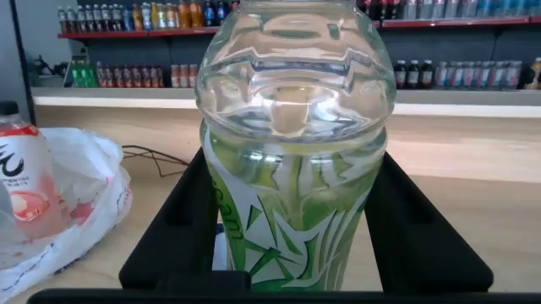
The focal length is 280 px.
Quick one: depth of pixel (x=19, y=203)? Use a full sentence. Pixel (x=19, y=203) appears at a camera distance of 0.39 m.
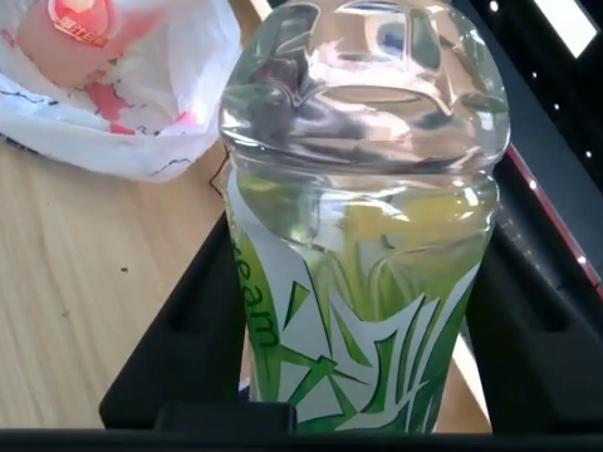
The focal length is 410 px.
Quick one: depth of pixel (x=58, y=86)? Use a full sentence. Pixel (x=58, y=86) appears at a camera distance of 0.34 m.
